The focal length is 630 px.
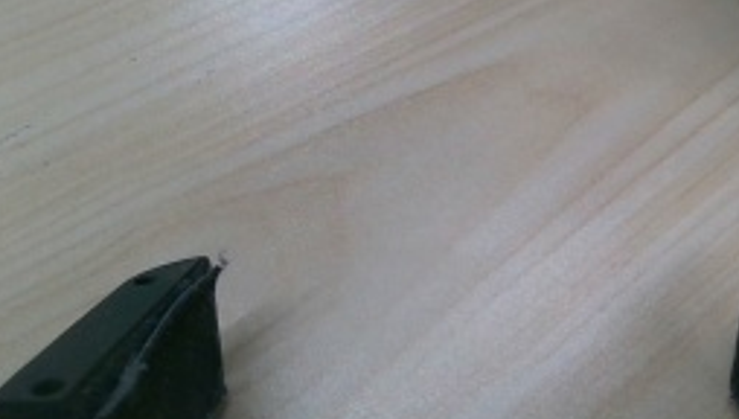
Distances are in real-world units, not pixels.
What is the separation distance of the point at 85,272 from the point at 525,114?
8.9cm

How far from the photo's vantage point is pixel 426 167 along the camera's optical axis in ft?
0.40

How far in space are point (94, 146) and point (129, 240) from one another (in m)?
0.02

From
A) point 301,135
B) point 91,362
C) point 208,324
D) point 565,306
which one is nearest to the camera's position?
point 91,362

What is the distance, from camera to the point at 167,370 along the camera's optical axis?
0.241ft

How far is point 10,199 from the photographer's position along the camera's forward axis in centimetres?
12.5

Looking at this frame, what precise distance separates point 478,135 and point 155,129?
6.5cm

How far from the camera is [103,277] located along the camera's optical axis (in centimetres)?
11.5

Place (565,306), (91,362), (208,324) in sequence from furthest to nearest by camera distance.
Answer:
1. (565,306)
2. (208,324)
3. (91,362)

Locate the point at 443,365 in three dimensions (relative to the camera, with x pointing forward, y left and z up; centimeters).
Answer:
(10.2, -1.2, -2.6)

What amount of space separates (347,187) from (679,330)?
0.07m

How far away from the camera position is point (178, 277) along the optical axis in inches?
3.22

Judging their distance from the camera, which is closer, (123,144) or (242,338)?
(242,338)

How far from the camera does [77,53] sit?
0.474ft

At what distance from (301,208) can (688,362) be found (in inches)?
2.87

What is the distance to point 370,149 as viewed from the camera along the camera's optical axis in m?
0.13

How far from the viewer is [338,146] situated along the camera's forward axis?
0.416 ft

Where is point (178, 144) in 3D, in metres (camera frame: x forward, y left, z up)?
(0.130, 0.038, 0.013)

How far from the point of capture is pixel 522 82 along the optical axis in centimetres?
13.3

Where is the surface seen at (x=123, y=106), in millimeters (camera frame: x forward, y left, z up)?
(136, 51, 21)

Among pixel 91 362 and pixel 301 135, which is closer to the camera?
pixel 91 362

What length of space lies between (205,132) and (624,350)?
0.294 feet

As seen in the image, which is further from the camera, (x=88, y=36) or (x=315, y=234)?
(x=88, y=36)
